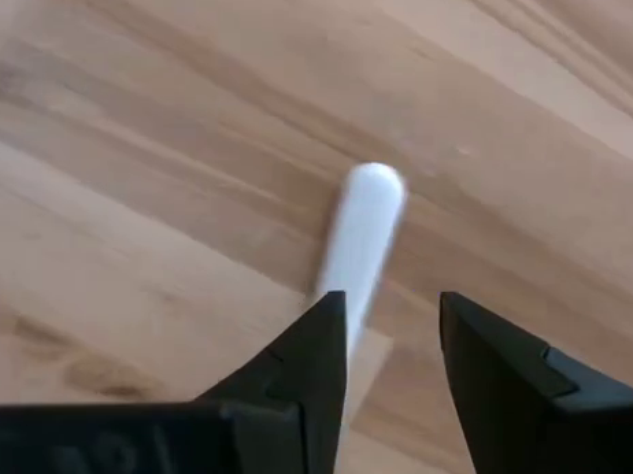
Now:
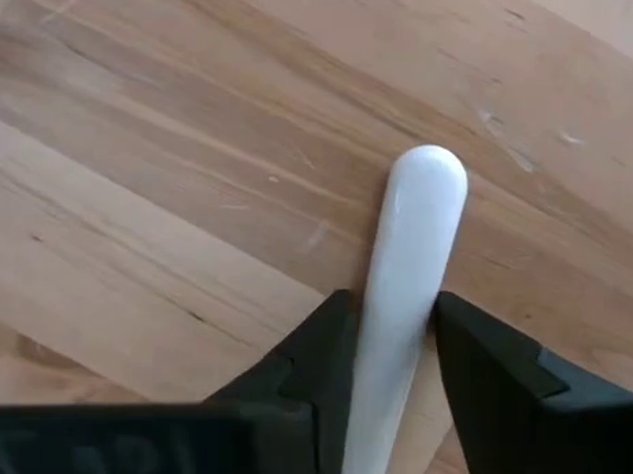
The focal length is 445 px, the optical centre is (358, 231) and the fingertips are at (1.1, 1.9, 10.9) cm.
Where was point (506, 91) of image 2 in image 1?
[414, 114]
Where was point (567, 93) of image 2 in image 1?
[462, 117]
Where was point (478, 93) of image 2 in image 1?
[394, 117]
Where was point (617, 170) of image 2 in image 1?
[501, 176]
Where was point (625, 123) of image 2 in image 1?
[507, 140]
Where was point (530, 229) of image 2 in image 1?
[434, 223]
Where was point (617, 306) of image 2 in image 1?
[505, 281]
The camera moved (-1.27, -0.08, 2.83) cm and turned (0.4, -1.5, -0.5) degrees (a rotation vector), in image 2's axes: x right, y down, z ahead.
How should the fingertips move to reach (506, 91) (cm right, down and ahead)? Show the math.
Match in image 1: (414, 114)
Lens distortion: small
With the camera's turn undone = (414, 114) rotated by (-0.4, 1.5, 0.5) degrees = (427, 117)
Parallax in x = 427 - 506 = -79 px
Pixels from centre = 427 - 358 = 69 px
Depth = (focal length * move right - pixels from centre * move ahead) / parallax = (445 * (-1.27) - 69 * 2.83) / (-79) = (-565.15 - 195.27) / (-79) = -760.42 / (-79) = 9.6 cm
Right of the camera = (x - centre x) * depth / focal length = (506 - 358) * 9.6 / 445 = 3.2 cm
Down from the camera = (y - centre y) * depth / focal length = (91 - 231) * 9.6 / 445 = -3.0 cm
From the fingertips = (right, down, depth) - fingertips = (3.2, -3.0, 9.6) - (1.1, 1.9, 10.9) = (2.1, -4.9, -1.3) cm
Between the fingers? no
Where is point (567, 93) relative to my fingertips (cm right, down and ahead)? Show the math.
Match in image 1: (462, 117)
Lens distortion: small
With the camera's turn undone = (462, 117) rotated by (-0.4, 1.5, 0.5) degrees = (475, 121)
Parallax in x = 475 - 567 = -92 px
Pixels from centre = 475 - 358 = 117 px
Depth = (focal length * move right - pixels from centre * move ahead) / parallax = (445 * (-1.27) - 117 * 2.83) / (-92) = (-565.15 - 331.11) / (-92) = -896.26 / (-92) = 9.7 cm
Right of the camera = (x - centre x) * depth / focal length = (567 - 358) * 9.7 / 445 = 4.6 cm
Down from the camera = (y - centre y) * depth / focal length = (93 - 231) * 9.7 / 445 = -3.0 cm
From the fingertips = (right, down, depth) - fingertips = (4.6, -3.0, 9.7) - (1.1, 1.9, 10.9) = (3.5, -4.9, -1.2) cm
Between the fingers? no
